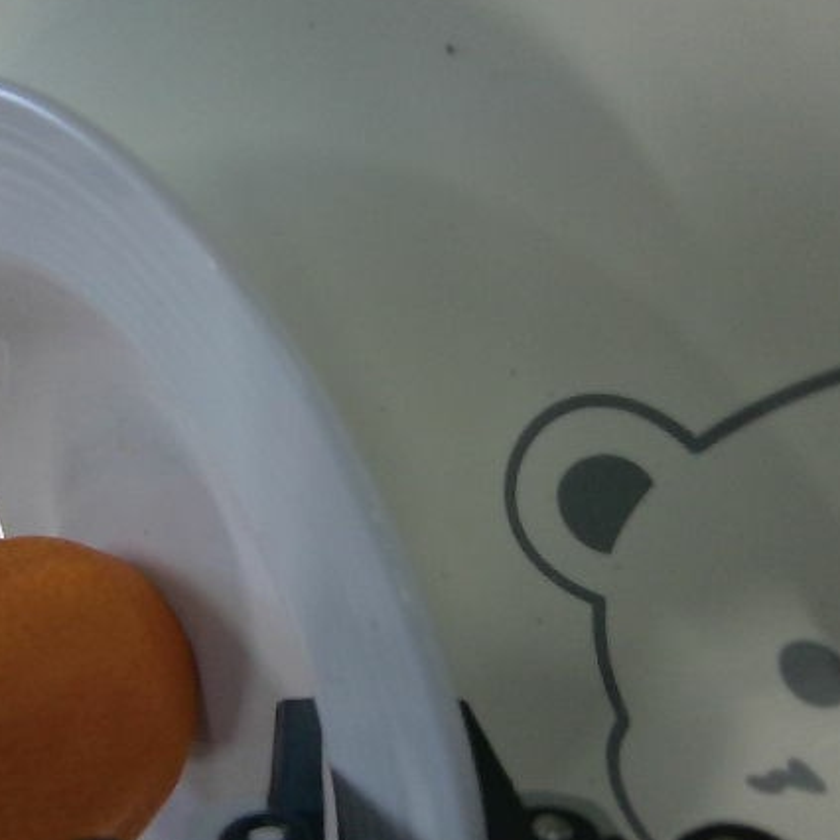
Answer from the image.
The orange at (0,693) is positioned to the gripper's left.
